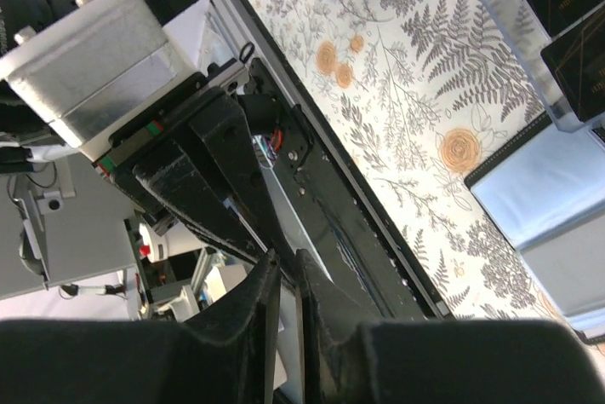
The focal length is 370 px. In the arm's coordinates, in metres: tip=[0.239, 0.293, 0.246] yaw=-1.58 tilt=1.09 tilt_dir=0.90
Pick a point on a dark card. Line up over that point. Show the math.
Dark card: at (595, 57)
Where the gripper would land: (551, 180)
Error right in the picture ~ 0.022 m
Error up in the picture ~ 0.080 m
Picture right, in the arm's axes = (cos(yaw), sin(yaw)) = (cos(-1.58), sin(-1.58)) = (-0.009, -1.000)
Picture up, in the arm's axes = (-sin(yaw), cos(yaw)) = (1.000, -0.009)
Move = error right * picture right + error up * picture up = 0.022 * (-0.009, -1.000) + 0.080 * (1.000, -0.009) = (0.080, -0.023) m
Goal = tip + move = (0.239, 0.293) + (0.080, -0.023) = (0.319, 0.270) m
Distance to move = sqrt(0.080**2 + (-0.023)**2) = 0.083 m
Already lined up (within 0.02 m)? 0.083 >= 0.02, so no
